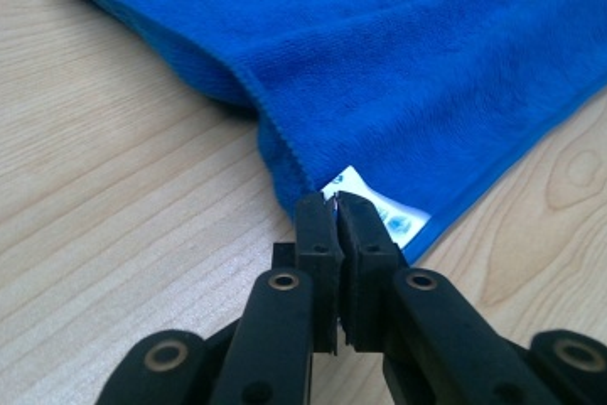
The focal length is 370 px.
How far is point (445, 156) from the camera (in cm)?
15.3
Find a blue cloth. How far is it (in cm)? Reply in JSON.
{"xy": [413, 90], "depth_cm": 16.0}
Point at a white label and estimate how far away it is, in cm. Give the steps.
Pixel: (403, 218)
Edge pixels: (336, 178), (417, 232)
Apparent size = sqrt((417 - 336)**2 + (232 - 178)**2) = 97 px
Actual size ~ 3.2 cm
Depth = focal length * actual size / apparent size = 370 * 3.2 / 97 = 12.2 cm
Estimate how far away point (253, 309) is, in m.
0.064
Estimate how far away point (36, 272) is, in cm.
11.8
